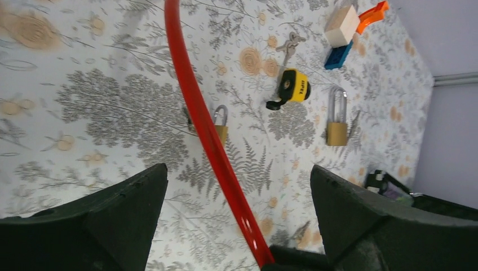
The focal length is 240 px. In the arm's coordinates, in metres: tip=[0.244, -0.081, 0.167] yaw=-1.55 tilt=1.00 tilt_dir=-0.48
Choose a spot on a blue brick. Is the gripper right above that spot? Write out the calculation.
Blue brick: pixel (339, 53)
Where the gripper would land: (155, 149)
Gap right in the image ≈ 0.332 m
Gap up in the image ≈ 0.161 m
Image right, in the arm's axes = (cos(yaw), sin(yaw)) = (cos(-1.55), sin(-1.55)) = (0.021, -1.000)
Image up, in the arm's axes = (-sin(yaw), cos(yaw)) = (1.000, 0.021)
Move = gap right × image right + gap up × image up = 0.332 × (0.021, -1.000) + 0.161 × (1.000, 0.021) = (0.168, -0.329) m
Goal = tip + move = (0.244, -0.081) + (0.168, -0.329) = (0.412, -0.410) m
Distance to move = √(0.168² + (-0.329)²) = 0.369 m
Lined up (within 0.02 m)? 0.369 ≥ 0.02, so no
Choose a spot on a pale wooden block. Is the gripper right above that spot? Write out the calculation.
Pale wooden block: pixel (341, 29)
Where the gripper would land: (155, 149)
Gap right in the image ≈ 0.314 m
Gap up in the image ≈ 0.197 m
Image right, in the arm's axes = (cos(yaw), sin(yaw)) = (cos(-1.55), sin(-1.55)) = (0.021, -1.000)
Image up, in the arm's axes = (-sin(yaw), cos(yaw)) = (1.000, 0.021)
Move = gap right × image right + gap up × image up = 0.314 × (0.021, -1.000) + 0.197 × (1.000, 0.021) = (0.204, -0.310) m
Goal = tip + move = (0.244, -0.081) + (0.204, -0.310) = (0.448, -0.391) m
Distance to move = √(0.204² + (-0.310)²) = 0.371 m
Lined up (within 0.02 m)? 0.371 ≥ 0.02, so no
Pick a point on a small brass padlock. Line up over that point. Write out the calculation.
Small brass padlock: pixel (337, 139)
Where the gripper would land: (155, 149)
Gap right in the image ≈ 0.347 m
Gap up in the image ≈ 0.001 m
Image right, in the arm's axes = (cos(yaw), sin(yaw)) = (cos(-1.55), sin(-1.55)) = (0.021, -1.000)
Image up, in the arm's axes = (-sin(yaw), cos(yaw)) = (1.000, 0.021)
Move = gap right × image right + gap up × image up = 0.347 × (0.021, -1.000) + 0.001 × (1.000, 0.021) = (0.008, -0.347) m
Goal = tip + move = (0.244, -0.081) + (0.008, -0.347) = (0.252, -0.428) m
Distance to move = √(0.008² + (-0.347)²) = 0.347 m
Lined up already (within 0.02 m)? 0.347 ≥ 0.02, so no
